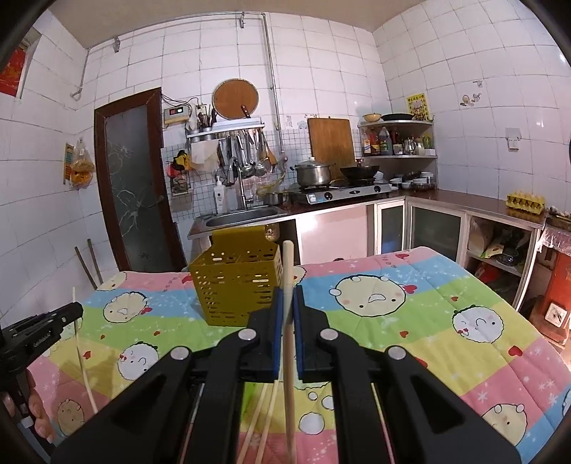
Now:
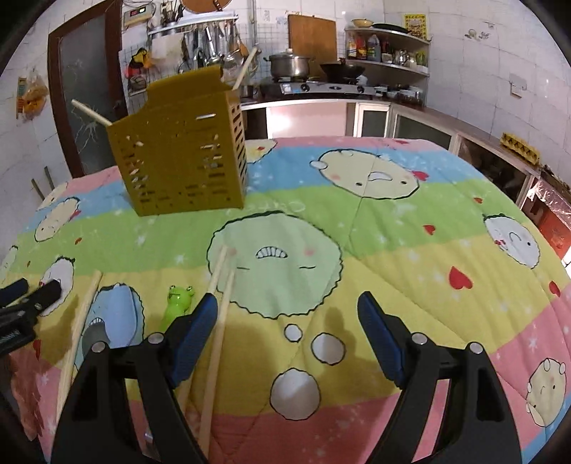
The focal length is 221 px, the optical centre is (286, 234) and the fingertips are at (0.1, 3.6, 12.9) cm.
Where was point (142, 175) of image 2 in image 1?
[215, 301]
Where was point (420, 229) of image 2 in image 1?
[397, 335]
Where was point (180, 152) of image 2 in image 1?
[243, 292]
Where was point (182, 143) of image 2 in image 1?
[245, 286]
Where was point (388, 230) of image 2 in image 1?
[374, 338]
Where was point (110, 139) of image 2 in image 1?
[191, 272]
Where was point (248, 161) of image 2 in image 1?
[286, 287]
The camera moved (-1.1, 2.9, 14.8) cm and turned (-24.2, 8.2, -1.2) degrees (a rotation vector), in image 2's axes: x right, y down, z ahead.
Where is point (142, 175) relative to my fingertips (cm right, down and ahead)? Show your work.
Match in image 1: (215, 301)
Lens distortion: too large to triangulate
Estimated depth ≈ 21.1 cm
Right of the camera ≈ -16.9 cm
Down from the camera ≈ -6.9 cm
Offset = (right, down, depth) − fingertips = (-16.9, -6.9, 21.1) − (0.1, 3.6, 12.9) = (-17.0, -10.5, 8.2) cm
Would closing now pinch that exact spot? no
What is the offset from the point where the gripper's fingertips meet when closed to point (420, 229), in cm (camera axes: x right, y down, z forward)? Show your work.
Match in image 1: (397, 335)
Lens distortion: too large to triangulate
Estimated depth ≈ 19.2 cm
Right of the camera ≈ 13.5 cm
Down from the camera ≈ -0.5 cm
Offset = (right, down, depth) − fingertips = (13.5, -0.5, 19.2) − (0.1, 3.6, 12.9) = (13.4, -4.1, 6.3) cm
Would closing now pinch that exact spot? no
